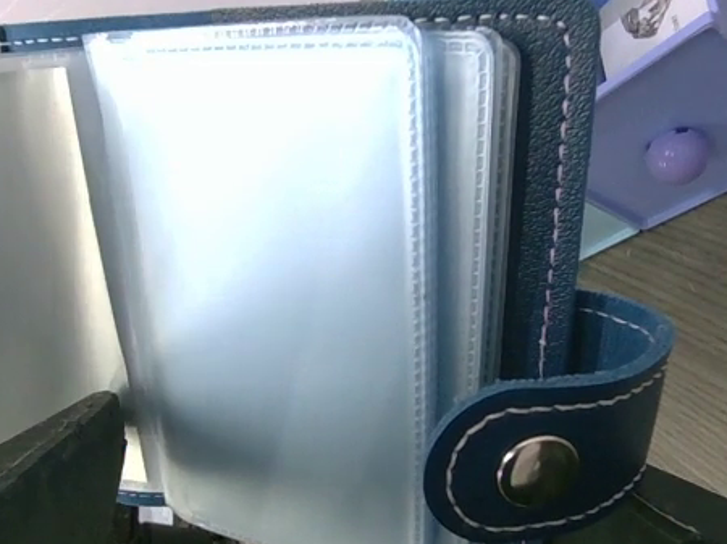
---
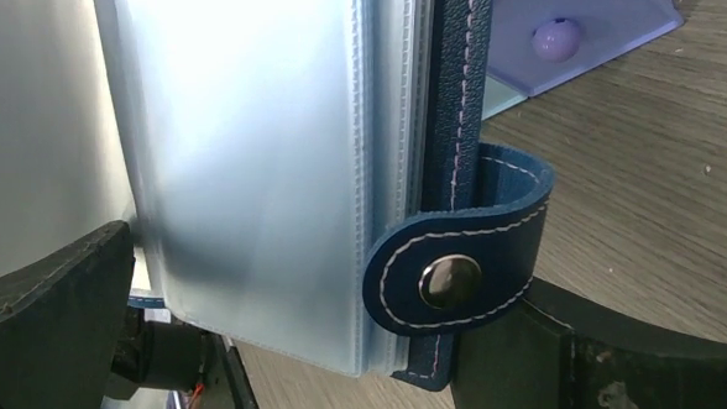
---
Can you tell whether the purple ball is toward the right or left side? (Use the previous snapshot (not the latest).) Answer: right
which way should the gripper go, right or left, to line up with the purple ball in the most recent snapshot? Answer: right
